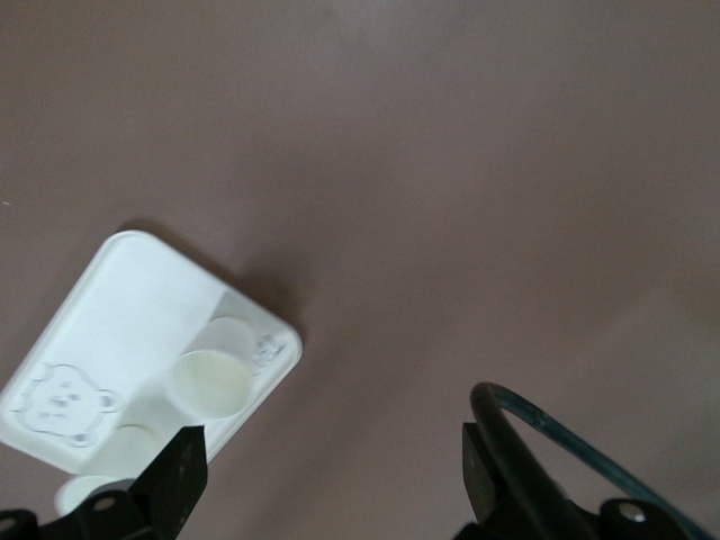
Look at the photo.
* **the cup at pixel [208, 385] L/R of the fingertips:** left
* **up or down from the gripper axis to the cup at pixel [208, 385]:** down
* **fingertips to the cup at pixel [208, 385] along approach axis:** 21.3 cm
